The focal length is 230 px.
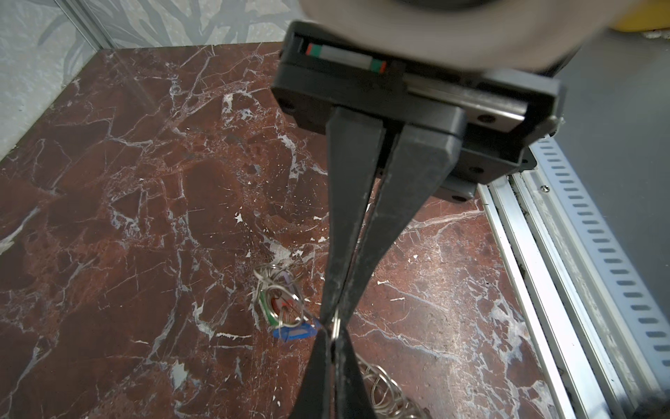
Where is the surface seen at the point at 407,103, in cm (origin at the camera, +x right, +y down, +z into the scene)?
(2.6, -3.4, 8.3)

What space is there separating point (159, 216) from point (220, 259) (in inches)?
4.34

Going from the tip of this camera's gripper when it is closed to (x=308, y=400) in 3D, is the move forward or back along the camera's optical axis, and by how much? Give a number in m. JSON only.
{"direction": "back", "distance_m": 0.033}

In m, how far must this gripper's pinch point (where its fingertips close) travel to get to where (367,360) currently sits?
0.155

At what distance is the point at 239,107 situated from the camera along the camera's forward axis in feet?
1.328

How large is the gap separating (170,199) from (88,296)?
0.419 ft

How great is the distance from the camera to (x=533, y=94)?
80mm

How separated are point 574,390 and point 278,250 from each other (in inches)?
11.86

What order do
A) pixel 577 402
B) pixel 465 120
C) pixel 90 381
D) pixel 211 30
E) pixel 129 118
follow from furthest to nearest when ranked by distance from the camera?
pixel 211 30 > pixel 129 118 > pixel 90 381 > pixel 577 402 > pixel 465 120

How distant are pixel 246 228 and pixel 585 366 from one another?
14.24 inches

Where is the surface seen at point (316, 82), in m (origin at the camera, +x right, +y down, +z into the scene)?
(-0.006, -0.044, 0.087)

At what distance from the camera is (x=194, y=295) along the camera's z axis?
25.6 centimetres

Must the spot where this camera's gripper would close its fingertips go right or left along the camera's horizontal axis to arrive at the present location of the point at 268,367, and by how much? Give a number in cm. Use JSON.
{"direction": "left", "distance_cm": 6.1}

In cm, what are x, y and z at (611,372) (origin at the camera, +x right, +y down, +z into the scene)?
(24.7, 13.6, 20.9)

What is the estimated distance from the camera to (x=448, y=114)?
0.266ft

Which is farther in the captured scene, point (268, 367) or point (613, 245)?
point (613, 245)

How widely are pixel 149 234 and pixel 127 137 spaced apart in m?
0.193

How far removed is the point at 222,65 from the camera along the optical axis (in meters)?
0.471

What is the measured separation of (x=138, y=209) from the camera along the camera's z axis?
12.32 inches

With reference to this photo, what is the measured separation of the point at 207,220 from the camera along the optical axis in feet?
0.985

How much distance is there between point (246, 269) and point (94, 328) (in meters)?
0.159

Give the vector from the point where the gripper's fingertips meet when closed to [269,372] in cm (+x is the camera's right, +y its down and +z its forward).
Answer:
(-5.9, 9.2, 12.5)

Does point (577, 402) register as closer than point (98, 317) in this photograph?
Yes

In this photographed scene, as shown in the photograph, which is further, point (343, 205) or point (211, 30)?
point (211, 30)

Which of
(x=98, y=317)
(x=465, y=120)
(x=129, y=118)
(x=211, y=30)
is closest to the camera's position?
(x=465, y=120)

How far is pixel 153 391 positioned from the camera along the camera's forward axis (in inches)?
8.49

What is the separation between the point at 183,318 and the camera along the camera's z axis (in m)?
0.245
